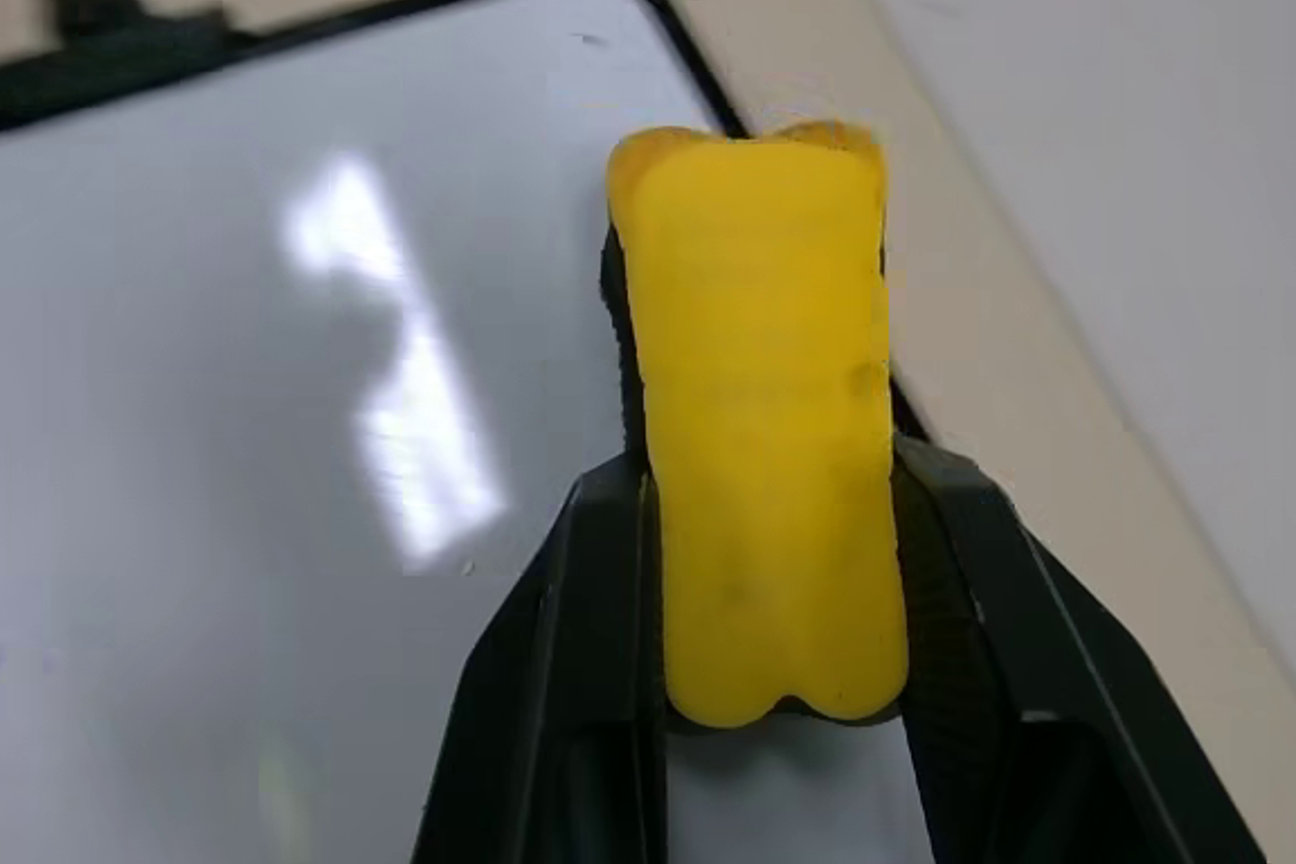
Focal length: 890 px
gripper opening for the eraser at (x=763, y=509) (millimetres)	26
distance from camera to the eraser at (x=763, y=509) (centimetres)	8.7
